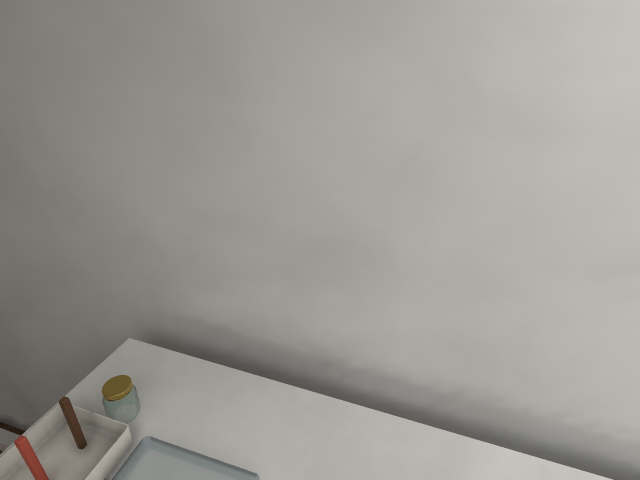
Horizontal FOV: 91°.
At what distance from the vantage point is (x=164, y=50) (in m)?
0.604

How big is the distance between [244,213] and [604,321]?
77.7cm

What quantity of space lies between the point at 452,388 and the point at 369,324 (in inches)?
10.68

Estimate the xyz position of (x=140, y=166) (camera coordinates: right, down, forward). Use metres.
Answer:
(-0.418, -0.171, 0.730)

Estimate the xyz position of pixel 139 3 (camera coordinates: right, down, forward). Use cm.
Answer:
(-33.4, -43.7, 57.9)

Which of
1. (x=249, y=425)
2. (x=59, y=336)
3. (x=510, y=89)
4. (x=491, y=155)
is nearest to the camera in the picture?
(x=510, y=89)

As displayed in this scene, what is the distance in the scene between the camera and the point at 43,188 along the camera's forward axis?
2.732 feet

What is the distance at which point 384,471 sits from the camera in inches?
24.59

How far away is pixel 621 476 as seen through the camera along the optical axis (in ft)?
2.551

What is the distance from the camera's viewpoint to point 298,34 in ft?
1.766

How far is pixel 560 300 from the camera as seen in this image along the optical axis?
24.63 inches

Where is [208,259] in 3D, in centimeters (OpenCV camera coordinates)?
(-28.5, 5.0, 80.0)

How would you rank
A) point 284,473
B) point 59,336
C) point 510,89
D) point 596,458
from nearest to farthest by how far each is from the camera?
1. point 510,89
2. point 284,473
3. point 596,458
4. point 59,336

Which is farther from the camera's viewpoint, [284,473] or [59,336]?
[59,336]

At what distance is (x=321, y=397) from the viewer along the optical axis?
755 mm

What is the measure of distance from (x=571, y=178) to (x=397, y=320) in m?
0.436

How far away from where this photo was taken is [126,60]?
24.82 inches

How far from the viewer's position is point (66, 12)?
24.34 inches

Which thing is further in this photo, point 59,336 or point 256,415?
point 59,336

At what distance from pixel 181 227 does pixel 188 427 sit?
447 mm

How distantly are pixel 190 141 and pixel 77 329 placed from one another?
2.811ft

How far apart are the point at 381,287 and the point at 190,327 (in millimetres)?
586

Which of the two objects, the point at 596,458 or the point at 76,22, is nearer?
the point at 76,22
